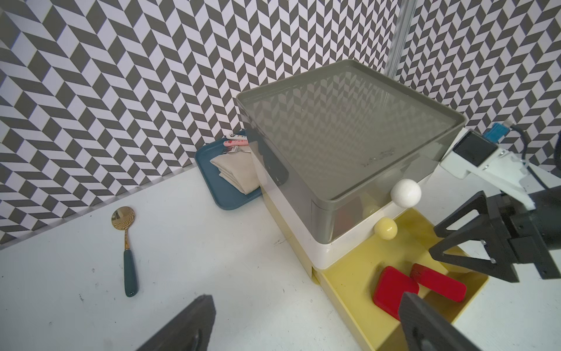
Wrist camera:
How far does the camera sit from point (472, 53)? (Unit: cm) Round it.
approximately 54 centimetres
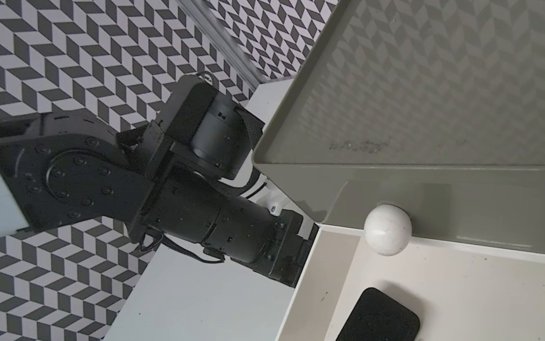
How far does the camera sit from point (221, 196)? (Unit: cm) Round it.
approximately 34 centimetres
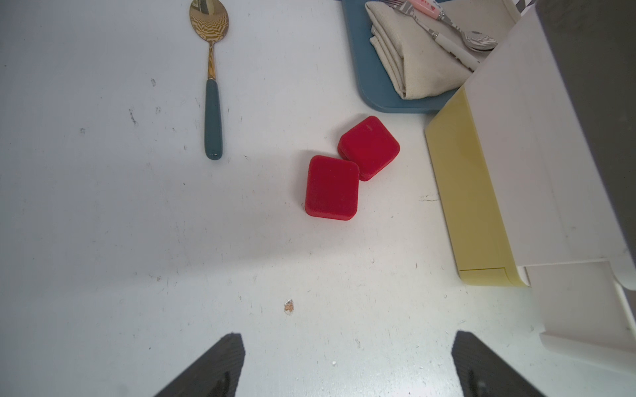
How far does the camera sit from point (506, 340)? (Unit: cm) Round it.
approximately 26 centimetres
